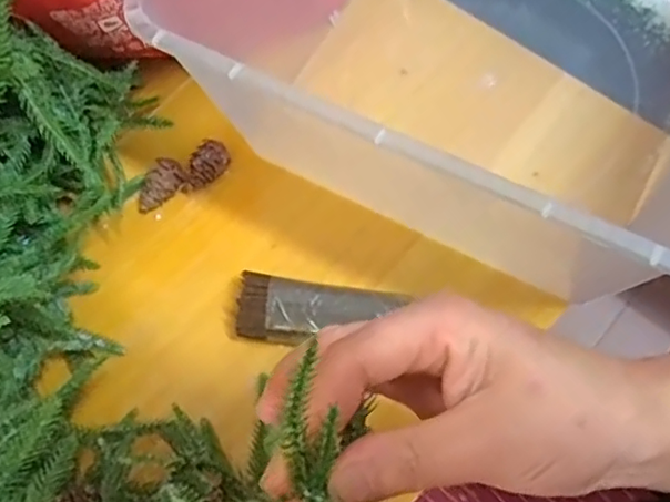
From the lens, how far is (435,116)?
0.454m

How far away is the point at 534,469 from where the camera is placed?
0.647 ft

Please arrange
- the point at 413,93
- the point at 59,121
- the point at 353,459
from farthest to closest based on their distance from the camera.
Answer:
the point at 413,93 → the point at 59,121 → the point at 353,459

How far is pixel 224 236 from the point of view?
428 millimetres

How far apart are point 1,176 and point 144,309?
114mm

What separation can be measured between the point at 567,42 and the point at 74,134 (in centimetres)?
33.6

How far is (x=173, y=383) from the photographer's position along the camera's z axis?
0.401 m

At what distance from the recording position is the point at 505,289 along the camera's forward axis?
402 millimetres

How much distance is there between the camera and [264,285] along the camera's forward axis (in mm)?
385

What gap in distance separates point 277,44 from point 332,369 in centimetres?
38.1

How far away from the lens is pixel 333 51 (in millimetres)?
469

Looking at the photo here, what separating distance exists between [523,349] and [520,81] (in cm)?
29.5

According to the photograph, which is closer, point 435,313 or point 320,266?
point 435,313

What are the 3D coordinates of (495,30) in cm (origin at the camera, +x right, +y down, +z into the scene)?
(11.3, -15.6, 46.6)

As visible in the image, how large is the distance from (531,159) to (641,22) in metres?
0.133

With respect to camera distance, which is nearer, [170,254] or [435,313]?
[435,313]

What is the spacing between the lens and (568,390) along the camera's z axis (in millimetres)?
199

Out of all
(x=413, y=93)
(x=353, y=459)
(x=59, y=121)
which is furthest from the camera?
(x=413, y=93)

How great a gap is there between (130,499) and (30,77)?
22.9 cm

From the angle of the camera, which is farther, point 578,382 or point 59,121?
point 59,121

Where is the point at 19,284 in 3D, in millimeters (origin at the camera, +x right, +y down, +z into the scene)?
(-157, 17, 339)

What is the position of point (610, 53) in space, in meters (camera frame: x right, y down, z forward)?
(0.192, -0.138, 0.458)

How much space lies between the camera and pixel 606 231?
0.257m
